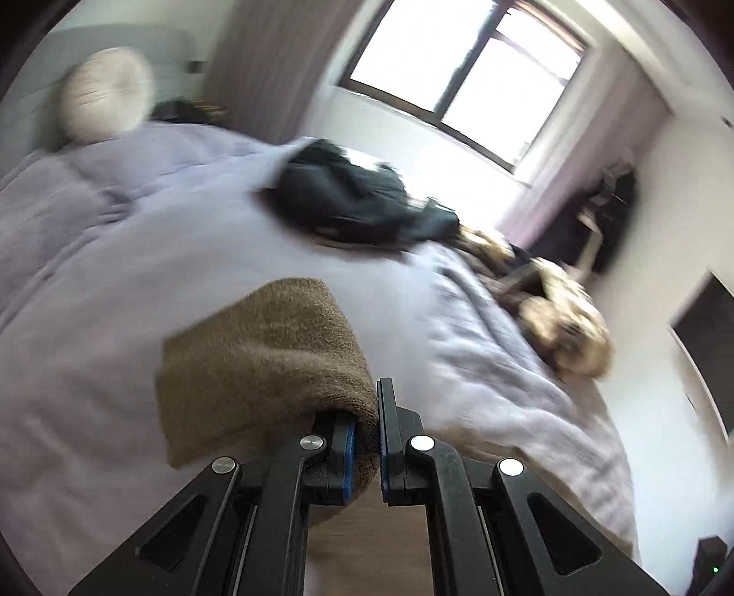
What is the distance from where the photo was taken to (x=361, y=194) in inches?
26.50

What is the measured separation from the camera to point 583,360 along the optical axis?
1.795ft

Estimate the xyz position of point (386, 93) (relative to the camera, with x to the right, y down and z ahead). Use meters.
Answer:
(0.112, -1.197, 1.349)

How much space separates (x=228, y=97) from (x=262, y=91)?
221 millimetres

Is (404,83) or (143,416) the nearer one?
(143,416)

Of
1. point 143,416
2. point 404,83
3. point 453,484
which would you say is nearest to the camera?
point 453,484

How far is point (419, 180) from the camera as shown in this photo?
1.600 metres

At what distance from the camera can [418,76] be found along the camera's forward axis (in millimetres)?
1308

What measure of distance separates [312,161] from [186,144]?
488mm

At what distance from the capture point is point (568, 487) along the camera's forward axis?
33.3cm

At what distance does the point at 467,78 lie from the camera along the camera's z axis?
1.277 metres

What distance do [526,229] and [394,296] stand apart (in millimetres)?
1458

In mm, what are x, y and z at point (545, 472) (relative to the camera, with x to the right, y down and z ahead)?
(301, 289, 341)

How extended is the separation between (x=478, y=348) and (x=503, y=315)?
19.2 cm

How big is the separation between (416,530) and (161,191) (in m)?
0.771

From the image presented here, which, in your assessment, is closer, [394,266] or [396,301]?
[396,301]

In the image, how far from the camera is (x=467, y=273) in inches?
28.60

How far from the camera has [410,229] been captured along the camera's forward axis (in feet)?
2.438

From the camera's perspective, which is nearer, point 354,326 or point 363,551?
point 363,551

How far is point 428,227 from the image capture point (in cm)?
79.5

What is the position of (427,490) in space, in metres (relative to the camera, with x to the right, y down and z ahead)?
(0.015, 0.048, 0.058)

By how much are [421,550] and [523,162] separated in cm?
197.4

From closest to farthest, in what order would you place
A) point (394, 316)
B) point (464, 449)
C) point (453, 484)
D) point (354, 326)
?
point (453, 484)
point (464, 449)
point (354, 326)
point (394, 316)
